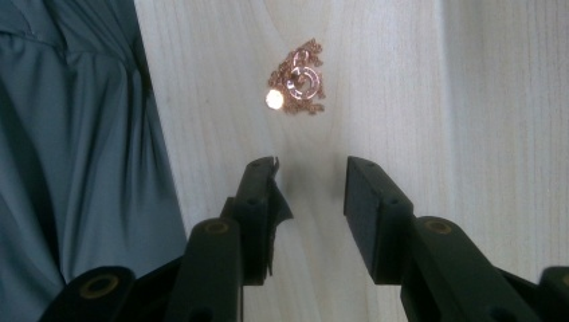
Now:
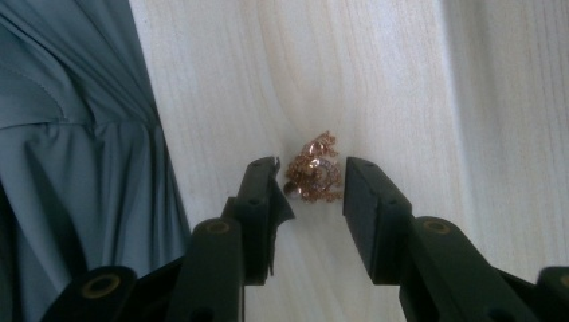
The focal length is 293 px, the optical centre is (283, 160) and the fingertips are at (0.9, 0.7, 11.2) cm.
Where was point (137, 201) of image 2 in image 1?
[110, 140]
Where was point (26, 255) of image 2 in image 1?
out of view
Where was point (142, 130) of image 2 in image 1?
[120, 69]
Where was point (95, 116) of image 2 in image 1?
[67, 40]
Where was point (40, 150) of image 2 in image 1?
[3, 64]
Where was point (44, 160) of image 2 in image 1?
[7, 76]
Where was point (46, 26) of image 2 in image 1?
out of view
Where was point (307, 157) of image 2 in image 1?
[292, 66]
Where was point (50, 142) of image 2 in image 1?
[15, 57]
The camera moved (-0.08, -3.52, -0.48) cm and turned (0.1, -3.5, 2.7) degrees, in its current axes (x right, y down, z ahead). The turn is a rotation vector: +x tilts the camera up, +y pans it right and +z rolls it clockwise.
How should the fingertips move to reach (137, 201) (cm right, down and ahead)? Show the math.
Match in image 1: (110, 140)
Lens distortion: small
Corrected for the turn = (110, 140) rotated by (-0.1, 3.5, -2.7) degrees = (133, 149)
Disparity in y = 149 − 201 = -52 px
Pixels from centre = 149 − 160 = -11 px
Depth = (focal length × move down − pixels from centre × move ahead) / disparity = (293 × (-3.52) − (-11) × (-0.48)) / (-52) = (-1031.36 − 5.28) / (-52) = -1036.64 / (-52) = 19.9 cm
Right of the camera = (x − centre x) × depth / focal length = (137 − 283) × 19.9 / 293 = -9.9 cm
Down from the camera = (y − centre y) × depth / focal length = (201 − 160) × 19.9 / 293 = 2.8 cm
Offset = (right, down, depth) − fingertips = (-9.9, 2.8, 19.9) − (0.9, 0.7, 11.2) = (-10.8, 2.1, 8.7) cm
Would closing now pinch that exact spot? no
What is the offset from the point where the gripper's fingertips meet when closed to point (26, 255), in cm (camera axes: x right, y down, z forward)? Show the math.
Match in image 1: out of view, so can't triangulate
Depth by eye ≈ 16.6 cm
Right of the camera ≈ -14.8 cm
Down from the camera ≈ 5.4 cm
Offset = (right, down, depth) − fingertips = (-14.8, 5.4, 16.6) − (0.9, 0.7, 11.2) = (-15.7, 4.7, 5.4) cm
Would closing now pinch that exact spot? no
